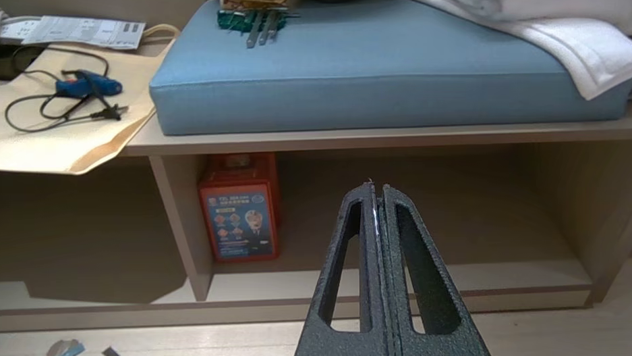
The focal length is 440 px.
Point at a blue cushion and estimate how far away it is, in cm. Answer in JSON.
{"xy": [377, 63], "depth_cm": 61.4}
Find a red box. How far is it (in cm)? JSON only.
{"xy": [239, 191], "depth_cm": 81.2}
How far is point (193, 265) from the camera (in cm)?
78.1
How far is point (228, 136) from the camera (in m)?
0.63
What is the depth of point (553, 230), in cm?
97.7
